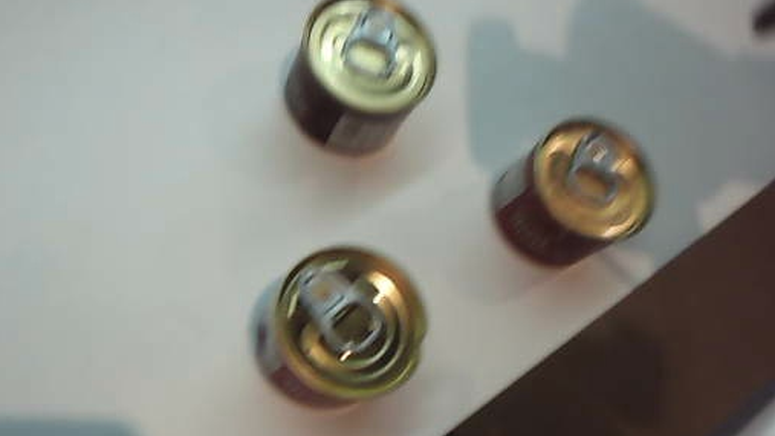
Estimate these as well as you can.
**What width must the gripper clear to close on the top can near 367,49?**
Just about 5.2 centimetres.

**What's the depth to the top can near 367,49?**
I'd estimate 26.6 centimetres.

